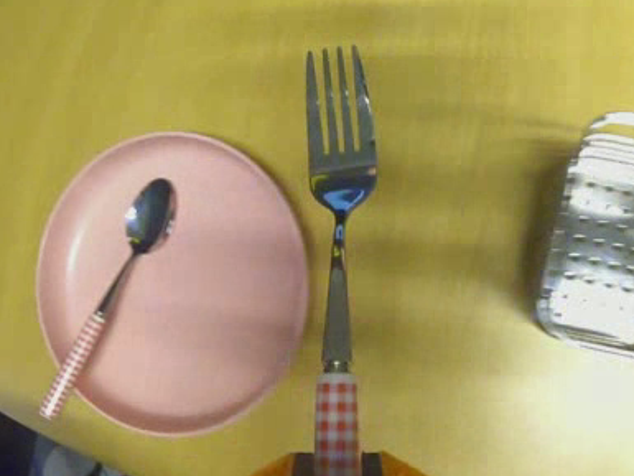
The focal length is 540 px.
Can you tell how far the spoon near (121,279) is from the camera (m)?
0.352 m
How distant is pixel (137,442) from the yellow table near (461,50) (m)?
0.370 m
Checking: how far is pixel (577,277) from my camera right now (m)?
0.257 m
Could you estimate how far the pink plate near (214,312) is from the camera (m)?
0.330 m
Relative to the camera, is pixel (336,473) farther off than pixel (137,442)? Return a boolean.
false
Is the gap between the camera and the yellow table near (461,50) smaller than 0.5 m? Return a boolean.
true
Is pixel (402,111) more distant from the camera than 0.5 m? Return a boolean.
false
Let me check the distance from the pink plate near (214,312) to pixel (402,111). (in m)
0.182 m
